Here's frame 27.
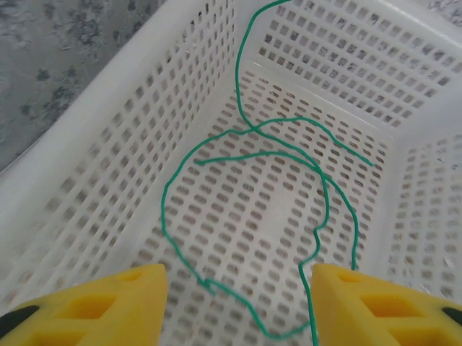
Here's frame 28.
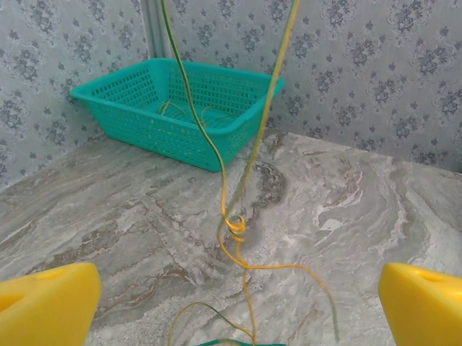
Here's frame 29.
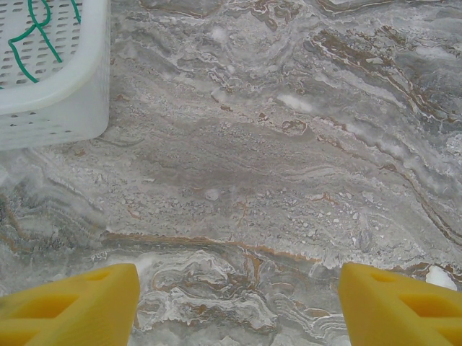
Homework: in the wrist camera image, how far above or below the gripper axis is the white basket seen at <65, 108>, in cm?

up by 3.4

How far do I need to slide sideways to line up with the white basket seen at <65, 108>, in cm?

left by 10.4

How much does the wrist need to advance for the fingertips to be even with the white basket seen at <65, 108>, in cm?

9.9

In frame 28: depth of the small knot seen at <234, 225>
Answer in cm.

40.0

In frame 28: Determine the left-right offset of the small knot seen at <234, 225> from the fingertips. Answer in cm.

left by 0.5

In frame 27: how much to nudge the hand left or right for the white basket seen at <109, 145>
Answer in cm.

left by 7.0

